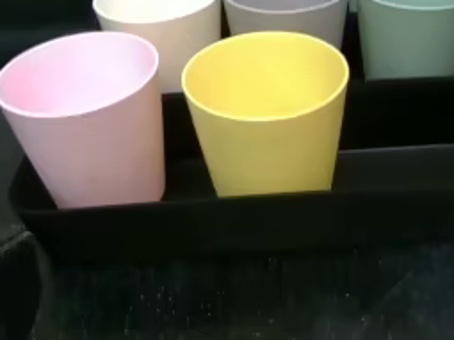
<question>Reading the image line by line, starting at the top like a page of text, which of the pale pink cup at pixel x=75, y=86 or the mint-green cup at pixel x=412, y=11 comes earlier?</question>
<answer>the mint-green cup</answer>
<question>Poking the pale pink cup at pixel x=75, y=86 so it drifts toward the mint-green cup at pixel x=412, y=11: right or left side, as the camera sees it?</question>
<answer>left</answer>
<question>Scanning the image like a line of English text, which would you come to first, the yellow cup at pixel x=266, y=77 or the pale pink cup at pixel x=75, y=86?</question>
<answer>the pale pink cup</answer>
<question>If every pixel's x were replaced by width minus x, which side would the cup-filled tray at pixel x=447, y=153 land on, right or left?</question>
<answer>left</answer>
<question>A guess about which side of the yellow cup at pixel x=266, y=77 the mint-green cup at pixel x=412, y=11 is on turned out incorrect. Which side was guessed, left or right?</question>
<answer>left</answer>
